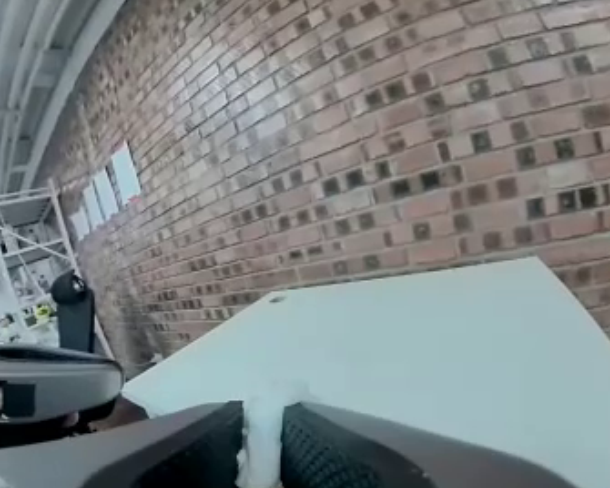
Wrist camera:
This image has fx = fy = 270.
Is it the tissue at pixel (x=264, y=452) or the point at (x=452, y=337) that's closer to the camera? the tissue at pixel (x=264, y=452)
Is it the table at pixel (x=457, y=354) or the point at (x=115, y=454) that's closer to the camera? the point at (x=115, y=454)
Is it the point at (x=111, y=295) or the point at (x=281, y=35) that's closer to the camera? the point at (x=281, y=35)
